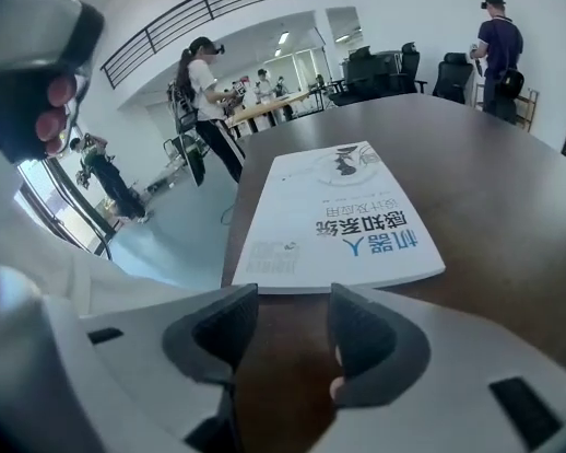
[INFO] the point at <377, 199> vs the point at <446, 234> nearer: The point at <446, 234>
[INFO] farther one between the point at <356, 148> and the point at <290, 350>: The point at <356, 148>
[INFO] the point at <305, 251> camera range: 17.8 cm
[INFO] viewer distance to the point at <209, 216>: 184.7 cm
